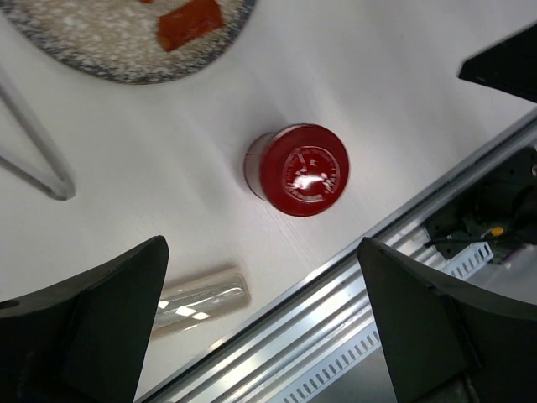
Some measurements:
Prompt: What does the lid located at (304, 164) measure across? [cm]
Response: It's about 8.0 cm across.

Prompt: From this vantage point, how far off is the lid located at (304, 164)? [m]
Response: The depth is 0.279 m.

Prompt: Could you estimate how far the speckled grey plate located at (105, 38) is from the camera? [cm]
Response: Looks like 33.2 cm.

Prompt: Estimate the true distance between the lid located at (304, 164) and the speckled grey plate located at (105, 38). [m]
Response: 0.247 m or so.

